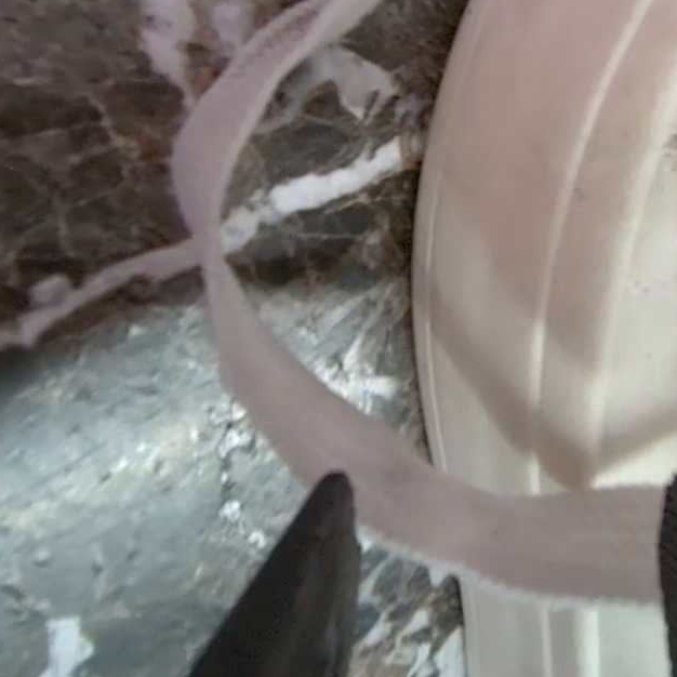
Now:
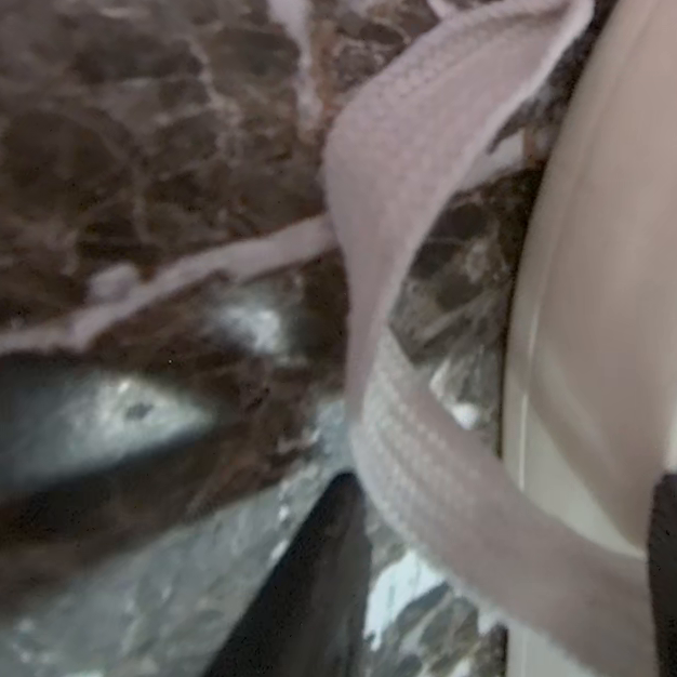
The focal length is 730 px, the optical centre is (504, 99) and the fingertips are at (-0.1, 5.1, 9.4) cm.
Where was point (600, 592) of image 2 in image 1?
[500, 524]
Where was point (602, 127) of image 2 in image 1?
[457, 126]
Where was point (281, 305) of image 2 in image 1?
[196, 300]
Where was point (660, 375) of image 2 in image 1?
[515, 325]
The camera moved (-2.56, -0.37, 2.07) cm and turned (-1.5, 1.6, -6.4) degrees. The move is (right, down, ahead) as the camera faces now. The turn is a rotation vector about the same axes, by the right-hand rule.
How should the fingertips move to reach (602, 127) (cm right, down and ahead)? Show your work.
In image 1: (457, 126)
Lens distortion: small
Corrected for the turn = (457, 126) rotated by (1.5, -1.6, 6.4) degrees = (435, 100)
Shift in x = 435 - 602 = -167 px
Pixels from centre = 435 - 504 = -69 px
Depth = (focal length × move right - pixels from centre × move ahead) / shift = (730 × (-2.56) - (-69) × 2.07) / (-167) = (-1868.8 - (-142.83)) / (-167) = -1725.97 / (-167) = 10.3 cm
Right of the camera = (x - centre x) × depth / focal length = (602 - 504) × 10.3 / 730 = 1.4 cm
Down from the camera = (y - centre y) × depth / focal length = (127 - 99) × 10.3 / 730 = 0.4 cm
From the fingertips = (right, down, depth) - fingertips = (1.4, 0.4, 10.3) - (-0.1, 5.1, 9.4) = (1.5, -4.7, 0.9) cm
Between the fingers? no
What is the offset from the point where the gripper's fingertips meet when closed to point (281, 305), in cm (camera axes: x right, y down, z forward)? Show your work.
In image 1: (196, 300)
Lens distortion: small
Corrected for the turn = (196, 300) rotated by (1.5, -1.6, 6.4) degrees = (154, 245)
Shift in x = 154 - 281 = -127 px
Pixels from centre = 154 - 504 = -350 px
Depth = (focal length × move right - pixels from centre × move ahead) / shift = (730 × (-2.56) - (-350) × 2.07) / (-127) = (-1868.8 - (-724.5)) / (-127) = -1144.3 / (-127) = 9.0 cm
Right of the camera ≈ -2.8 cm
Down from the camera ≈ 2.4 cm
From the fingertips = (right, down, depth) - fingertips = (-2.8, 2.4, 9.0) - (-0.1, 5.1, 9.4) = (-2.7, -2.7, -0.4) cm
Between the fingers? no
